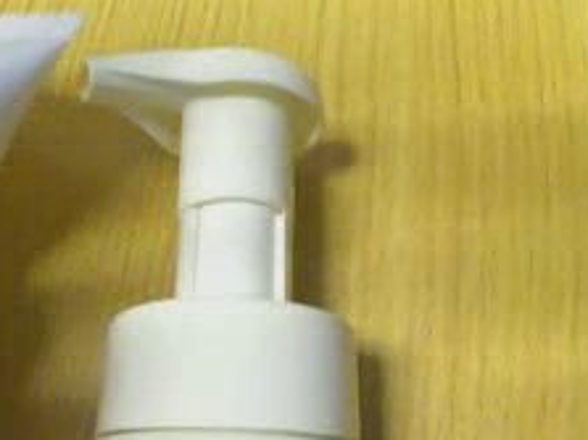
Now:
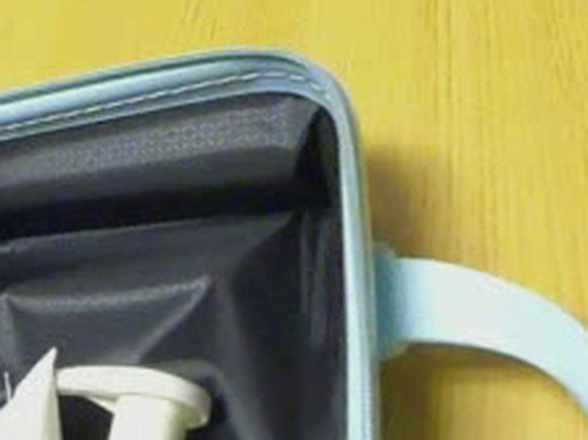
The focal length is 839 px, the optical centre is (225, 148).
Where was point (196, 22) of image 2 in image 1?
out of view
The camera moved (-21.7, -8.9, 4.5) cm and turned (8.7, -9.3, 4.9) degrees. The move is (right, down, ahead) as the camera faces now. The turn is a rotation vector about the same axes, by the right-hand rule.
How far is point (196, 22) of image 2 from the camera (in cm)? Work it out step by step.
Same point in image 1: out of view, so can't triangulate
Depth by eye: about 41.7 cm
